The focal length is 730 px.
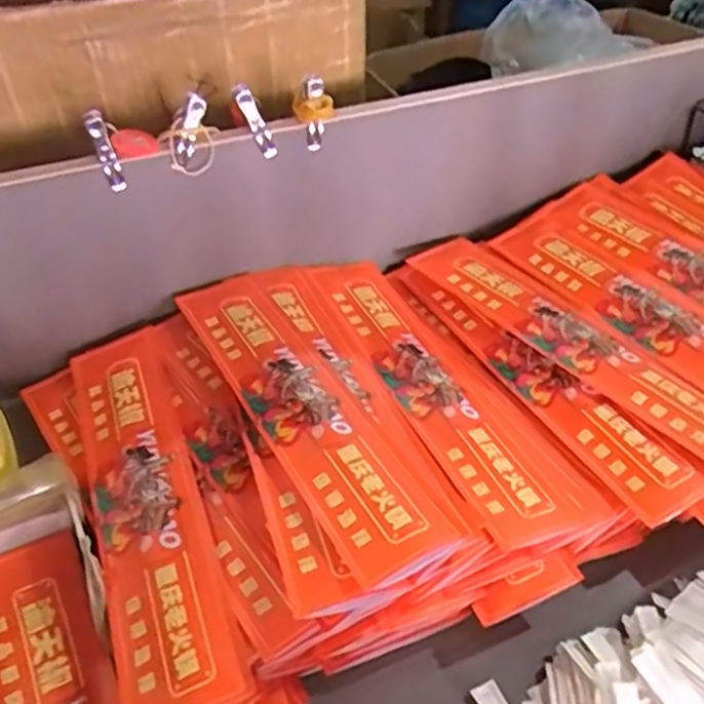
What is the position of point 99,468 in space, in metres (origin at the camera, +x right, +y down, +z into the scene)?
(-0.191, 0.088, 0.550)

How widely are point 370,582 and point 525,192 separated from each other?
48.7cm

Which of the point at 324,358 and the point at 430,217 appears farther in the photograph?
the point at 430,217

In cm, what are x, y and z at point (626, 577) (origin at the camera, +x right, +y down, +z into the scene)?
(19.4, 15.9, 51.5)

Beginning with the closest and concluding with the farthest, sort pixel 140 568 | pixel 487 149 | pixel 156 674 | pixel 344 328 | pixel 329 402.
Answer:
1. pixel 156 674
2. pixel 140 568
3. pixel 329 402
4. pixel 344 328
5. pixel 487 149

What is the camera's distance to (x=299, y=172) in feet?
2.07

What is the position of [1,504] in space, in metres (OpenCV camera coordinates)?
(-0.238, 0.104, 0.496)

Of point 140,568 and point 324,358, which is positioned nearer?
point 140,568

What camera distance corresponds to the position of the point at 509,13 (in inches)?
35.78

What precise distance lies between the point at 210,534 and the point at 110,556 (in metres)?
0.07

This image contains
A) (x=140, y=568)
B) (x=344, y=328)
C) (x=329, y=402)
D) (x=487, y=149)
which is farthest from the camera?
(x=487, y=149)

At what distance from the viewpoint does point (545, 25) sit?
3.056ft

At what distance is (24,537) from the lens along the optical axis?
1.707 ft

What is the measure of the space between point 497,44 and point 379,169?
14.29 inches

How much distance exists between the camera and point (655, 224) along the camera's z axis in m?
0.70

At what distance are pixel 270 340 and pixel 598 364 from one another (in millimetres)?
264

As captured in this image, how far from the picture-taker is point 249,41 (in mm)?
639

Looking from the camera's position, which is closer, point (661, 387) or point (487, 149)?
point (661, 387)

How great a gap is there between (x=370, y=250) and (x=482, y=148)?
14.6 centimetres

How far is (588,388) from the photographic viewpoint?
22.60 inches

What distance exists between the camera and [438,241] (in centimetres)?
73.4

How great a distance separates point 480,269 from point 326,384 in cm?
21.7

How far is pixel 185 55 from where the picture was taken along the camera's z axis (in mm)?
634
